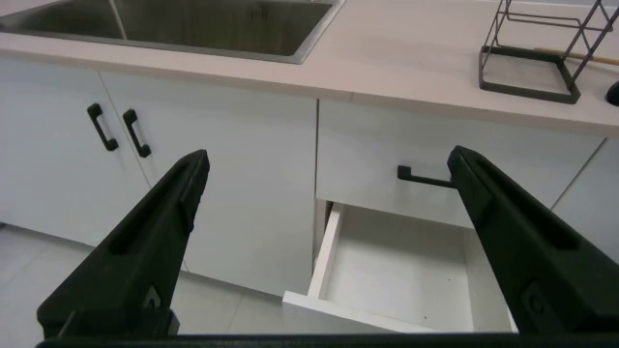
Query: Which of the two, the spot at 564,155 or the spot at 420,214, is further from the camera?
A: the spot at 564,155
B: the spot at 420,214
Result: B: the spot at 420,214
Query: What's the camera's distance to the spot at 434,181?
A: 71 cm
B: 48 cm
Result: B: 48 cm
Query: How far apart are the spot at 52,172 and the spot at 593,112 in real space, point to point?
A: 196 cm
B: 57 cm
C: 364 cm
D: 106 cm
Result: D: 106 cm
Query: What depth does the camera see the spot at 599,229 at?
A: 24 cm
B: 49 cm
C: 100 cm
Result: B: 49 cm
